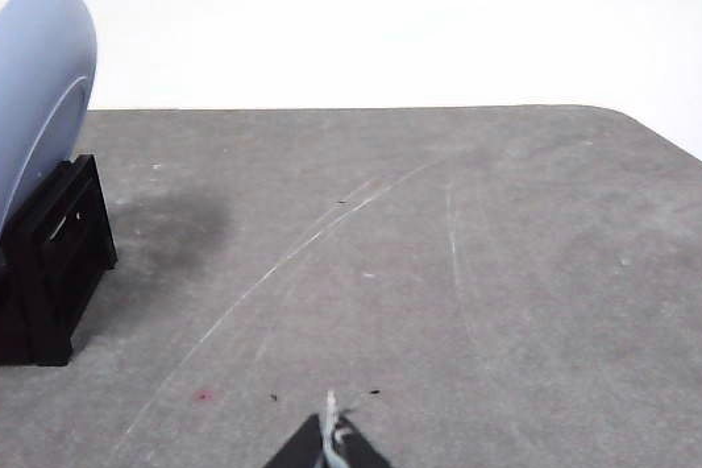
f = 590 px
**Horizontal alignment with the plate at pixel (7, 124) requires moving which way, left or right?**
Should be left.

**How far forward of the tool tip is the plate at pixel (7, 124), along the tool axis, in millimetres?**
149 mm ahead.

